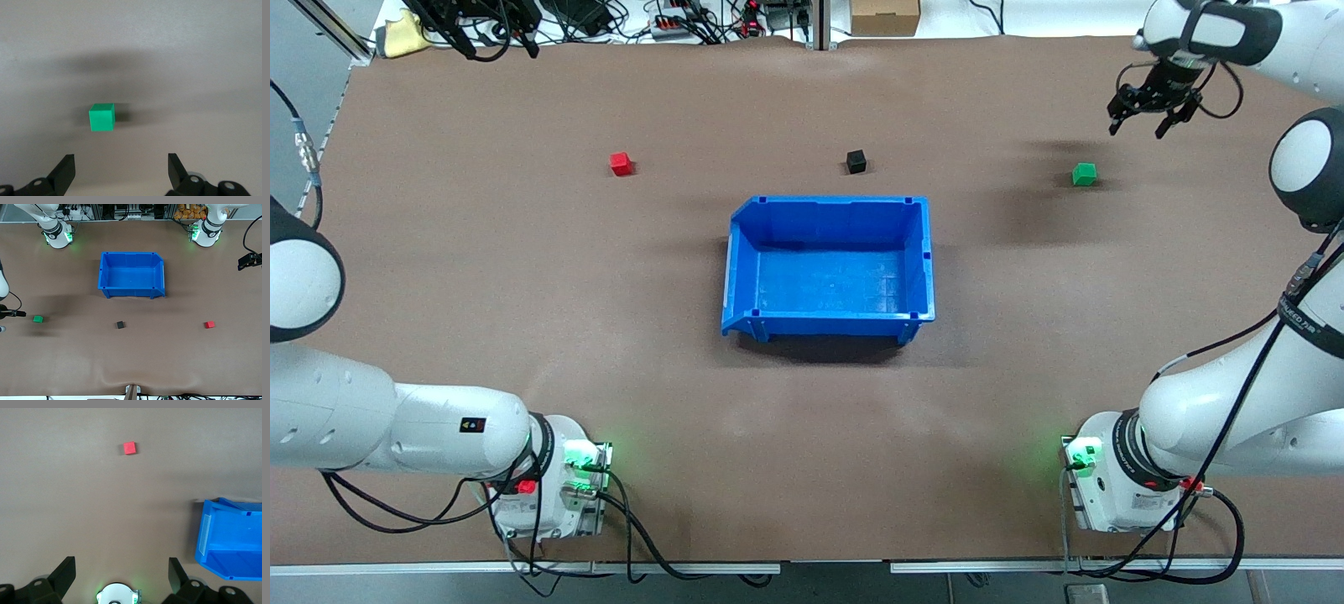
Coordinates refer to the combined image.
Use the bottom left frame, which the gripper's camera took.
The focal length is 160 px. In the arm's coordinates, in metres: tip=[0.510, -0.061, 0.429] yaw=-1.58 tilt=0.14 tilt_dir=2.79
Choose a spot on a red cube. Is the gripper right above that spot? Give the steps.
Red cube: at (129, 448)
Where the gripper would land: (134, 499)
Error right in the picture: about -0.012 m
Error up in the picture: about 0.172 m
Picture right, in the arm's axes = (cos(yaw), sin(yaw)) = (cos(-1.58), sin(-1.58)) = (-0.009, -1.000)
Picture up, in the arm's axes = (-sin(yaw), cos(yaw)) = (1.000, -0.009)
Move = error right * picture right + error up * picture up = -0.012 * (-0.009, -1.000) + 0.172 * (1.000, -0.009) = (0.172, 0.010) m
Target = tip + move = (0.510, -0.061) + (0.172, 0.010) = (0.682, -0.051) m
Distance to move = sqrt(0.172^2 + 0.010^2) = 0.172 m
Lined up (within 0.02 m)? 0.172 >= 0.02, so no
